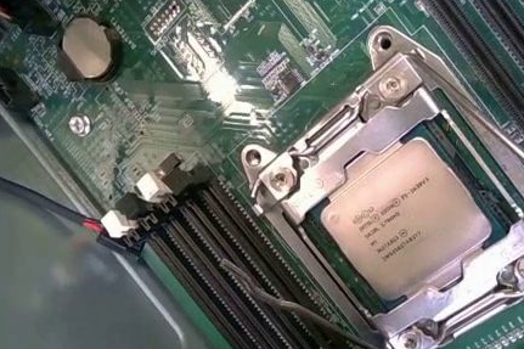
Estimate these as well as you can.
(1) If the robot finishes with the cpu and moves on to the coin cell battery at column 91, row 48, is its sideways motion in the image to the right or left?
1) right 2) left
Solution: 2
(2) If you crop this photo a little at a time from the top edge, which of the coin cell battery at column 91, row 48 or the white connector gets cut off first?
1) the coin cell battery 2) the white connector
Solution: 1
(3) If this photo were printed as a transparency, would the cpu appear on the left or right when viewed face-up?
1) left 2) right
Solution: 2
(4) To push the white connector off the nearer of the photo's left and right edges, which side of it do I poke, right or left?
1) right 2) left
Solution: 1
